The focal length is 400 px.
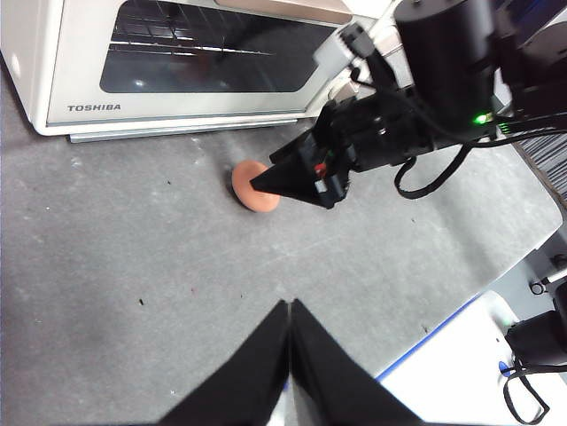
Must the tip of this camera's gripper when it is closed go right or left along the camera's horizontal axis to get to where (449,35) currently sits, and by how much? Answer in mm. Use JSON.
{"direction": "right", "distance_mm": 101}

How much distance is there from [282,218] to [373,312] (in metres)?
0.144

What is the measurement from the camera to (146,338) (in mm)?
307

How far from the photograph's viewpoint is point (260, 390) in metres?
0.078

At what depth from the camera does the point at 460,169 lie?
0.741m

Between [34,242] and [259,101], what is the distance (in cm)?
25.3

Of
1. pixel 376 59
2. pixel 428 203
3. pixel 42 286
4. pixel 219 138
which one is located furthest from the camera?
pixel 428 203

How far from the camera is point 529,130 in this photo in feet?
0.963

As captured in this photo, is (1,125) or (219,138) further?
(219,138)

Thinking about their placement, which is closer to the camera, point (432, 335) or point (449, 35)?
point (449, 35)

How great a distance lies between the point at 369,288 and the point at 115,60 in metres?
0.337

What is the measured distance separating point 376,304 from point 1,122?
0.398 meters

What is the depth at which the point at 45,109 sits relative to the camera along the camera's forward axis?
29.6 cm

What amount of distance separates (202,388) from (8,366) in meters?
0.248

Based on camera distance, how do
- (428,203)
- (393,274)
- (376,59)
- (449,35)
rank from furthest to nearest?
1. (428,203)
2. (393,274)
3. (376,59)
4. (449,35)

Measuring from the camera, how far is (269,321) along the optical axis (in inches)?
4.10

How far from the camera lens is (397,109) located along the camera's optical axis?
32.0cm

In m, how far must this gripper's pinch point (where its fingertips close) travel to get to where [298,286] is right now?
0.288

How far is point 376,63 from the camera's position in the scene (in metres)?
0.316

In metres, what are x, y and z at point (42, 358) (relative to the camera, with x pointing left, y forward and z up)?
(0.163, 0.266, -0.096)

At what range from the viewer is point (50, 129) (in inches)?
12.42

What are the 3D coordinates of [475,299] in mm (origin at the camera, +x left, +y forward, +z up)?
(-254, 554, -118)

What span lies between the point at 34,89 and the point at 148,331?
194 millimetres

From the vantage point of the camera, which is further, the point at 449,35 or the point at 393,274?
the point at 393,274

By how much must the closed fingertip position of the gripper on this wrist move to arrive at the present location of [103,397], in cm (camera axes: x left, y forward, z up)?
(12.7, 15.0, -9.4)

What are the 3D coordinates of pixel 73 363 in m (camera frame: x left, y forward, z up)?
(0.147, 0.274, -0.101)

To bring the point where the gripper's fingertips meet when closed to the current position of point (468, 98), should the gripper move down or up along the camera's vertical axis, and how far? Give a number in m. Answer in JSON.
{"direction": "up", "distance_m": 0.111}
